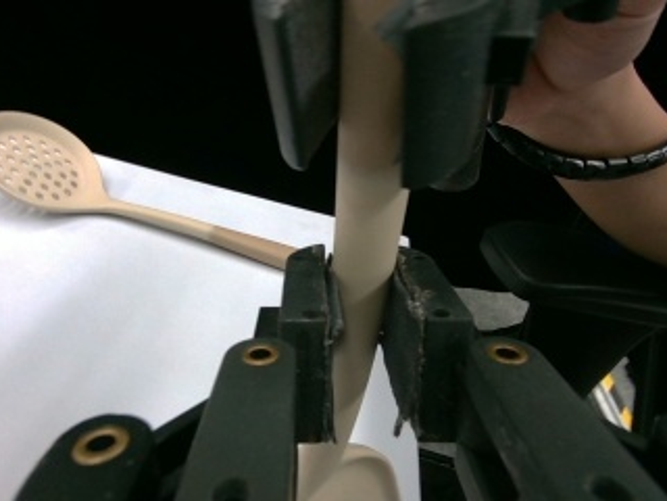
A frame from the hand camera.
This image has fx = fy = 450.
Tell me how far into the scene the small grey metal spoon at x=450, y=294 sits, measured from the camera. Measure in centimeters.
Can't see any small grey metal spoon
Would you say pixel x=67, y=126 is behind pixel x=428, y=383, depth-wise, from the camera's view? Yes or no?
Yes
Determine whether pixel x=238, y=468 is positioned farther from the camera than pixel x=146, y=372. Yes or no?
No
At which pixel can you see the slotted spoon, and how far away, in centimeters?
x=42, y=165, 38.3cm
